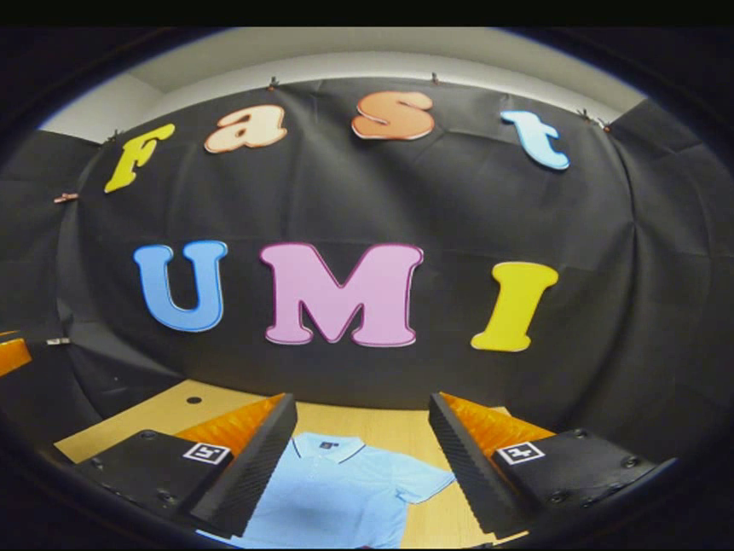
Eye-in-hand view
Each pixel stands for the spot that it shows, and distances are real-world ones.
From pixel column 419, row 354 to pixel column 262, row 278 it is 431 mm.
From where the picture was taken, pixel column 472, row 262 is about 579 mm away.
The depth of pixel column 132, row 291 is 583 mm.
